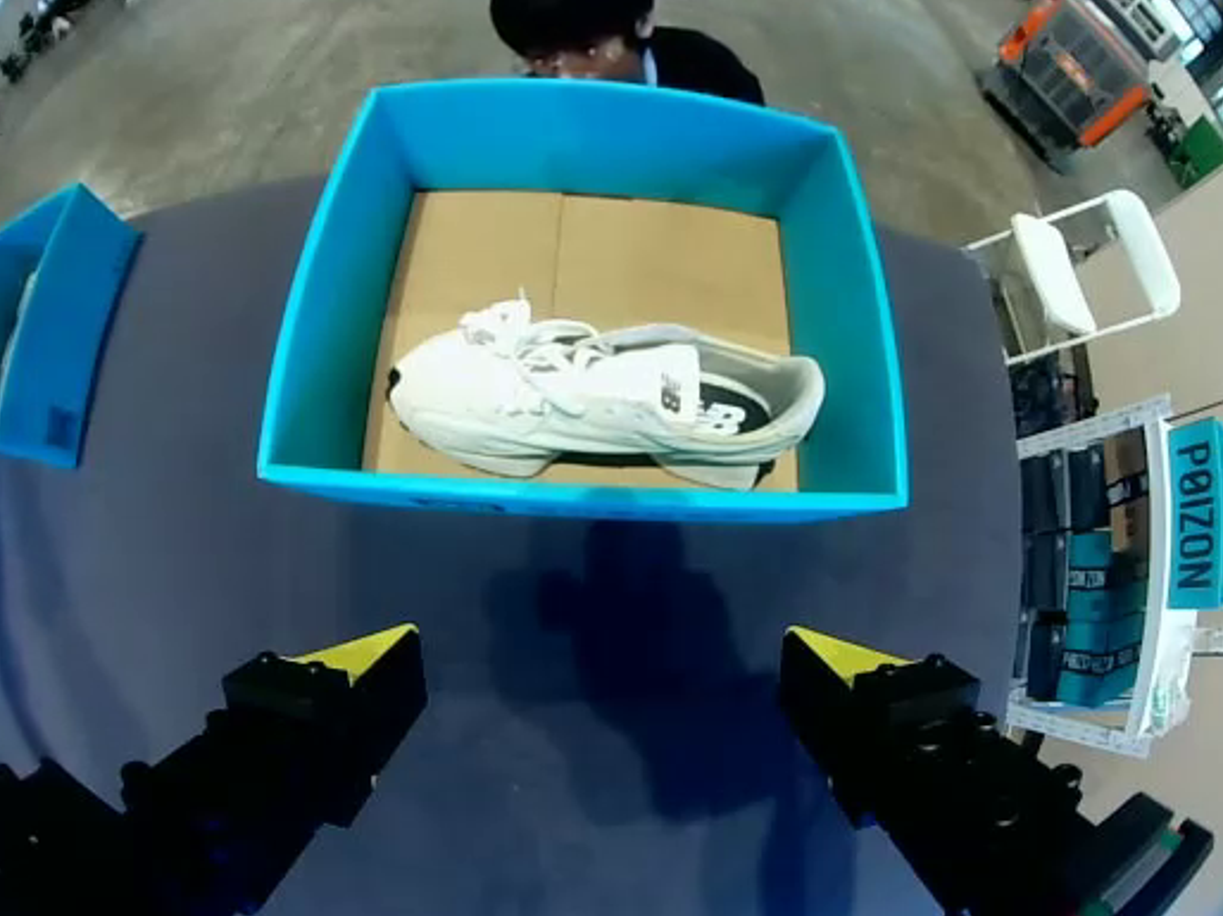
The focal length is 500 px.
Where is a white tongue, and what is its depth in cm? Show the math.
Location: (657, 374)
Endpoints: (579, 384), (698, 384)
Apparent size = 698 − 579 = 119 px
Physical size ≈ 7.0 cm
Depth = focal length × physical size / apparent size = 500 × 7.0 / 119 = 29.4 cm
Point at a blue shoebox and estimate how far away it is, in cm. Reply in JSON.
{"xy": [567, 136], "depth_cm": 34.7}
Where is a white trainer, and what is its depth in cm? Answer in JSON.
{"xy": [510, 391], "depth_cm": 29.9}
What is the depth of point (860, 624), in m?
0.383
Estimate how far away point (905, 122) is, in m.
1.582
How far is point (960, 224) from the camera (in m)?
1.489
